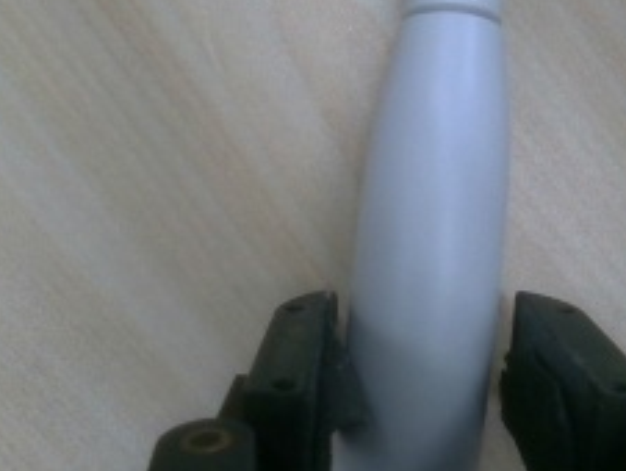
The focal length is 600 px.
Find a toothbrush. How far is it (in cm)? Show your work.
Pixel: (427, 264)
Opposite edges: (353, 293), (497, 307)
Size in the image = sqrt((497 - 353)**2 + (307 - 293)**2) = 145 px
Physical size ~ 2.1 cm
Distance = focal length * physical size / size in the image = 600 * 2.1 / 145 = 8.7 cm
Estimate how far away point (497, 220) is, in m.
0.086
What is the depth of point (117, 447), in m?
0.121
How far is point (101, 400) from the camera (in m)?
0.120
